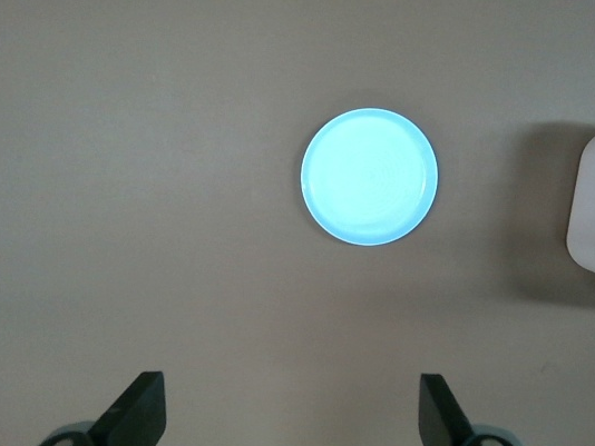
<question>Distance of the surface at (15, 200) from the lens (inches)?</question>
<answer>25.1 in</answer>
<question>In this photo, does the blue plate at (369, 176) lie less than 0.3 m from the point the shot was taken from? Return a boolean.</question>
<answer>false</answer>
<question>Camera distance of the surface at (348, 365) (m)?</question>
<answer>0.629 m</answer>
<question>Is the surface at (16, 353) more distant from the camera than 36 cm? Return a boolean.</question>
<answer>true</answer>
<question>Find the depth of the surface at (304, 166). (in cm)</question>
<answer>59.3 cm</answer>
